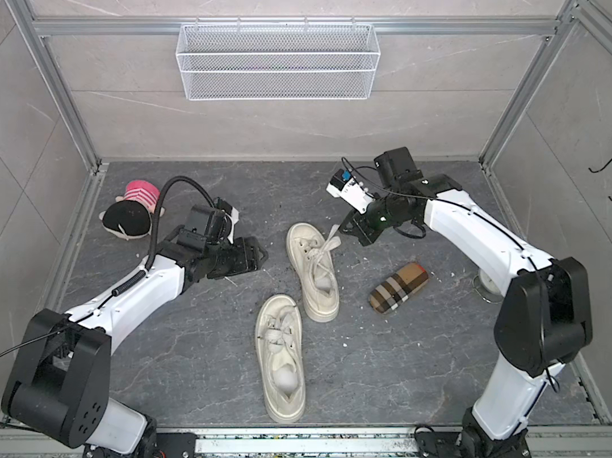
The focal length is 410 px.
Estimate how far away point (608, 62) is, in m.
0.84
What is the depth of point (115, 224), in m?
0.99
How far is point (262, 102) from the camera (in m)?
1.11
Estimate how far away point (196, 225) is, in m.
0.70
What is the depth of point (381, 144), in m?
1.24
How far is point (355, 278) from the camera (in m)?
0.99
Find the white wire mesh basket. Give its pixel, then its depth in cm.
(209, 69), 95.6 cm
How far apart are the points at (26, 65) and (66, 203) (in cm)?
37.3
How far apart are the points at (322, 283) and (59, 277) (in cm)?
64.9
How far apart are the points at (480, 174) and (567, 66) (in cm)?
35.2
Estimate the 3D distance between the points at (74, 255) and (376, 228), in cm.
74.7
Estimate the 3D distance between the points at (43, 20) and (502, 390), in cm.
112.4
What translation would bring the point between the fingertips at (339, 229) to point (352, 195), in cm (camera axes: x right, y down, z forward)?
1.2, -7.5, -8.3
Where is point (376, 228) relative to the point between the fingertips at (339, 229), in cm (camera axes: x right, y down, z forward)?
5.4, -1.1, -9.8
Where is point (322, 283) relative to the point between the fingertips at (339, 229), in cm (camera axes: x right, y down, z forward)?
-3.3, 12.3, 2.9
